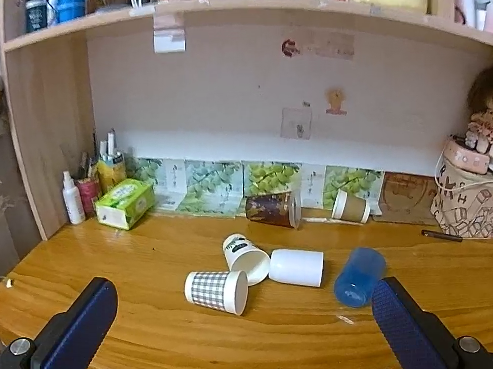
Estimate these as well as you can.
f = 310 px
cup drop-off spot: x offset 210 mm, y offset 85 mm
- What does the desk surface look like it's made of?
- It looks like wood or a wood-grain laminate.
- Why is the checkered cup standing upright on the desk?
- It isn't upright; the checkered cup is lying on its side.
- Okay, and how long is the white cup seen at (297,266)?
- 88 mm
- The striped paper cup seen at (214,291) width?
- 56 mm
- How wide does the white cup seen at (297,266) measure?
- 60 mm
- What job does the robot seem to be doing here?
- It seems to be getting ready to pick up or tidy the cups scattered on the desk.
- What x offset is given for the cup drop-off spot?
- The x offset for the cup drop-off spot is 210 mm.
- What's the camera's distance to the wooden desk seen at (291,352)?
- 380 mm
